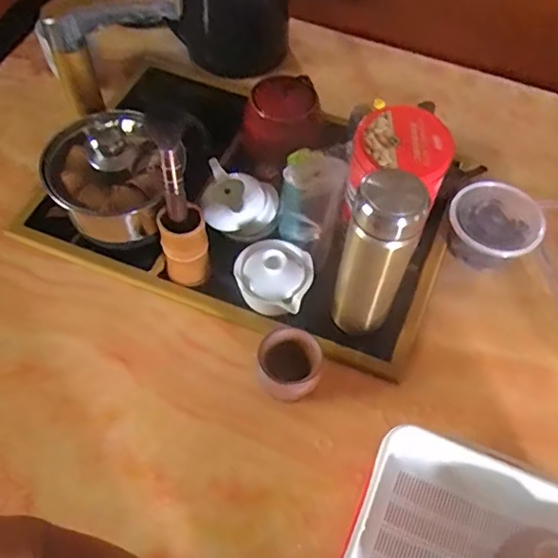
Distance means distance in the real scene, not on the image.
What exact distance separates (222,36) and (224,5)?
40 mm

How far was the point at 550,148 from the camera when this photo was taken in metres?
0.85

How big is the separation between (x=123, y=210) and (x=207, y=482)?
0.961 ft

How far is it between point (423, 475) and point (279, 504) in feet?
0.51

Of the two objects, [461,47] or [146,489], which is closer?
[146,489]

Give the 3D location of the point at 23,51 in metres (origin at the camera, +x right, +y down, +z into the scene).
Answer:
(-0.328, -0.283, 0.766)

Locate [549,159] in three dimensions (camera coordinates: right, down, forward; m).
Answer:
(0.397, -0.168, 0.858)

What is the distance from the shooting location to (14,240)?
26.18 inches

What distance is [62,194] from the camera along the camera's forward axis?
0.59m

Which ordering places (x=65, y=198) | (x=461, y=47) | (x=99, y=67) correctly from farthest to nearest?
(x=461, y=47)
(x=99, y=67)
(x=65, y=198)

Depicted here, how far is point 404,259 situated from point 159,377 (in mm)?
285

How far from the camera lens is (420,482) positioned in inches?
21.83

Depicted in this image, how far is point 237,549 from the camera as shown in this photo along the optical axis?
0.51 m

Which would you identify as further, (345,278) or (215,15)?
(215,15)

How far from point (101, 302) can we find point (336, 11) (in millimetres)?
937

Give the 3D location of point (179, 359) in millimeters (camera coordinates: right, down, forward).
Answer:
(-111, 93, 615)

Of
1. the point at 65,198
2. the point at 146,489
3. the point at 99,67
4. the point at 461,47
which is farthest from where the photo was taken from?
the point at 461,47

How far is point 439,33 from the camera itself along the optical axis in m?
1.46

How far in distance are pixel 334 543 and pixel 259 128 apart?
1.586 feet

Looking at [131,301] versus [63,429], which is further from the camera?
[131,301]

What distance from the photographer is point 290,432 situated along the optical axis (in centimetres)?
58.5

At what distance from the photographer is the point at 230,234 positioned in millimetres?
660

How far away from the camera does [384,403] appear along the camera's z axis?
0.61m
